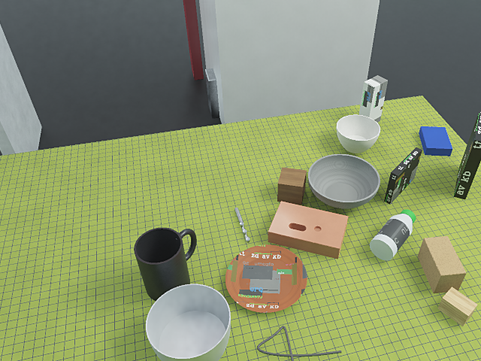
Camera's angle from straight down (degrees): 48
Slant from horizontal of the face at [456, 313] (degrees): 90
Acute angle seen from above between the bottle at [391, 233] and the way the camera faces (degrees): 44
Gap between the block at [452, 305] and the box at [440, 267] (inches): 0.4
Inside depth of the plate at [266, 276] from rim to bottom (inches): 0.3
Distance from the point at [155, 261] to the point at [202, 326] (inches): 5.5
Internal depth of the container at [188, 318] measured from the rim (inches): 2.3
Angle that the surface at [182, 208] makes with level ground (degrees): 0
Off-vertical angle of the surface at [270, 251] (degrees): 70
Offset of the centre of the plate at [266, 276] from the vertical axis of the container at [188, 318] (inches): 6.1
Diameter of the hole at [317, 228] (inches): 0.5
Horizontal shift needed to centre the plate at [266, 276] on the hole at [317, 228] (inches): 5.1
